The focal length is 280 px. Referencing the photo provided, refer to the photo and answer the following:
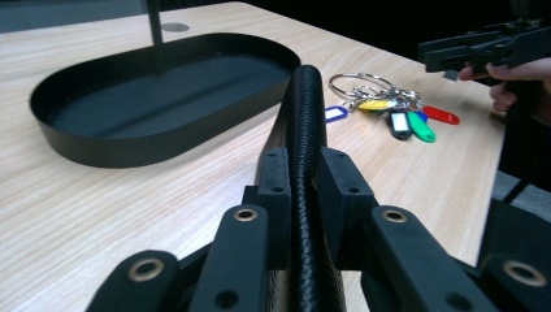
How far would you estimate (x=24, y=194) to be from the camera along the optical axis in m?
0.20

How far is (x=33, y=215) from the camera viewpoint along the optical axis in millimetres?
186

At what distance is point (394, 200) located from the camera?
236mm

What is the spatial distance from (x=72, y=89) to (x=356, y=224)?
0.32m

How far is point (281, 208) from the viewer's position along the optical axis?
0.08m

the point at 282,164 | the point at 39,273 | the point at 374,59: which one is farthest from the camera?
the point at 374,59

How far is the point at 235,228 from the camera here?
6.4cm

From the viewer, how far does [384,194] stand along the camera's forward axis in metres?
0.24

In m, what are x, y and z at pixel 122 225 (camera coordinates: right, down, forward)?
(-0.102, 0.047, 0.188)

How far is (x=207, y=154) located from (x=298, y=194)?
0.17m

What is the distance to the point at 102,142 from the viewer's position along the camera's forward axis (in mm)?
207

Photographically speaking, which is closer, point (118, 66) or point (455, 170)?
point (455, 170)

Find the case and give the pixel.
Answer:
(306,130)

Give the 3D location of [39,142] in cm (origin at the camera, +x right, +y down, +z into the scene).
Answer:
(-20.0, -1.1, 23.8)

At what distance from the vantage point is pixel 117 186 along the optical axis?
0.21 meters

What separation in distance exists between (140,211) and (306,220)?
0.498ft

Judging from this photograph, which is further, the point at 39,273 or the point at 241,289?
the point at 39,273

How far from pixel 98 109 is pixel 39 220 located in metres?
0.13
